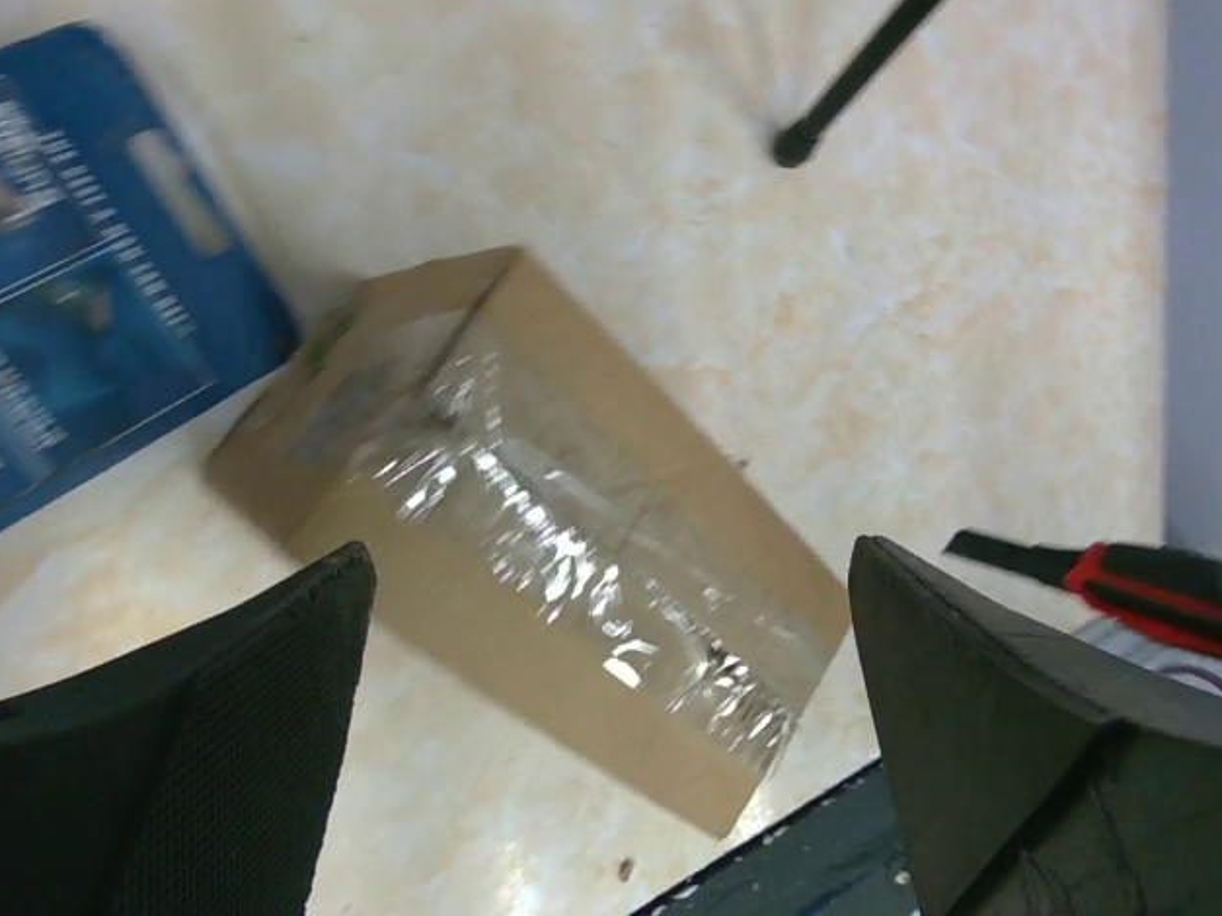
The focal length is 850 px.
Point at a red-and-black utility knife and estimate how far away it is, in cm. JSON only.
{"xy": [1150, 585], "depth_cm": 24.5}
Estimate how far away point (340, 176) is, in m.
0.298
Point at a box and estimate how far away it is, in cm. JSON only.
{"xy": [460, 437], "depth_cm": 19.8}
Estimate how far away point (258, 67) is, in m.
0.279
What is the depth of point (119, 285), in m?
0.236
